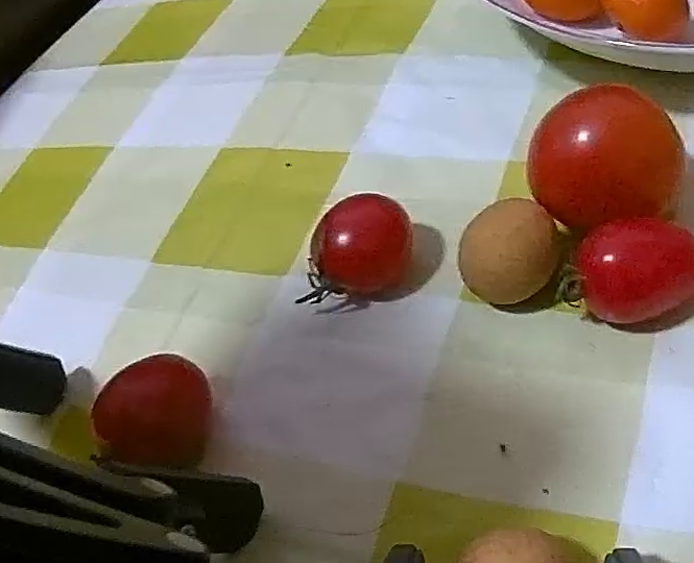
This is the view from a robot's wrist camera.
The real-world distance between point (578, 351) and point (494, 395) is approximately 2.5 cm.
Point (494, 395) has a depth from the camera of 19.7 cm.
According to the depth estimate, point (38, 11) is 43.6 cm from the camera.
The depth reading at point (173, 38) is 37.2 cm.
